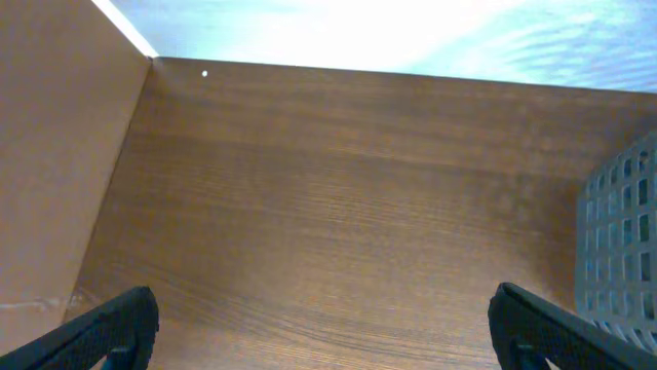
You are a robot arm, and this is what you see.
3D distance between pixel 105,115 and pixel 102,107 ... 0.5 inches
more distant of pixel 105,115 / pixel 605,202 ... pixel 105,115
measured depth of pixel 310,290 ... 18.1 inches
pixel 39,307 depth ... 17.7 inches
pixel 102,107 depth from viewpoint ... 20.2 inches
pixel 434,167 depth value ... 19.4 inches
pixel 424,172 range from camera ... 19.4 inches
